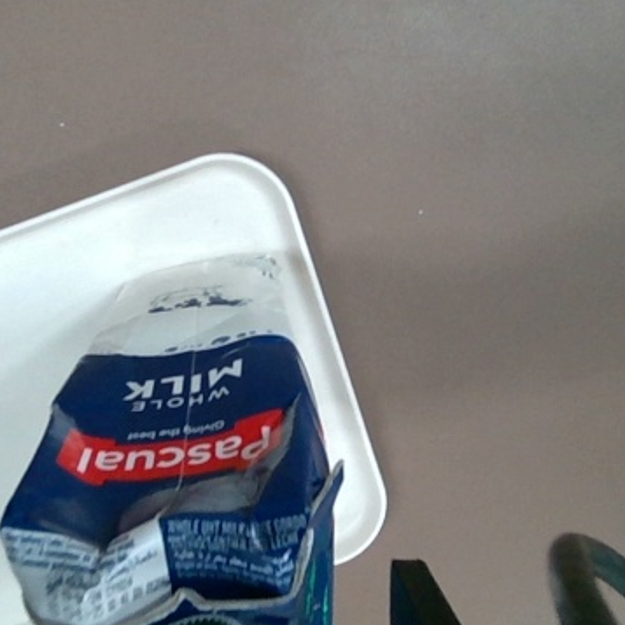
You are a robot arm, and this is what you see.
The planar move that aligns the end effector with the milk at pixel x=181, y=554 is 0.0 cm to the left and 1.8 cm up.
